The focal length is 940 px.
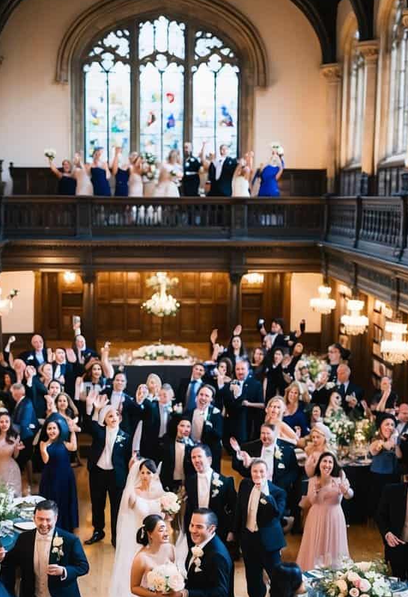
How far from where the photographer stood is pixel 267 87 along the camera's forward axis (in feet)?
80.7

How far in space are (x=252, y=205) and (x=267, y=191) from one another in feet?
1.66

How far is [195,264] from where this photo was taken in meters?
21.5

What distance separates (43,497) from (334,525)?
3327 mm

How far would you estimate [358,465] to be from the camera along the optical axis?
12033mm

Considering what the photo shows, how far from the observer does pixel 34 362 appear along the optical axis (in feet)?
50.6

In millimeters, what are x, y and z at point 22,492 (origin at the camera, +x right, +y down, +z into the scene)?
(-2454, 2637, 12501)

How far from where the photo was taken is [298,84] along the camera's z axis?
2461 centimetres

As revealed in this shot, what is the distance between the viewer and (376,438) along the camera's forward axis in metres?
12.1

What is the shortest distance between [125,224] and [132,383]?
15.0ft

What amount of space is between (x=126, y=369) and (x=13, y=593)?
9.47m

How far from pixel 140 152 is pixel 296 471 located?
15.8 meters

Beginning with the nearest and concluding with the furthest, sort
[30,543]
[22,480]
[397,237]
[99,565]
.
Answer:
[30,543] < [99,565] < [22,480] < [397,237]

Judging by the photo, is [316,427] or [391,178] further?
[391,178]

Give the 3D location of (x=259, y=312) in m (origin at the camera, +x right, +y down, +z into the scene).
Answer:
(1.50, 0.39, 25.51)

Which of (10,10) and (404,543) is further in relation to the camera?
(10,10)

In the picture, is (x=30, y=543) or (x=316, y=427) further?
(x=316, y=427)

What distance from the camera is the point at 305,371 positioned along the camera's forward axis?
15.2 metres

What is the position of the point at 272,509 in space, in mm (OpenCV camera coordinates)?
(647, 2000, 8826)

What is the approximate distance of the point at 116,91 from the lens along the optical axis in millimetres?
24872

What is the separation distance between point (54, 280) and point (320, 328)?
7.16 meters

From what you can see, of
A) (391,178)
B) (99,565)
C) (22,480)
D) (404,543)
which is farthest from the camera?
(391,178)

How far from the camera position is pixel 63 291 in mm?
25060
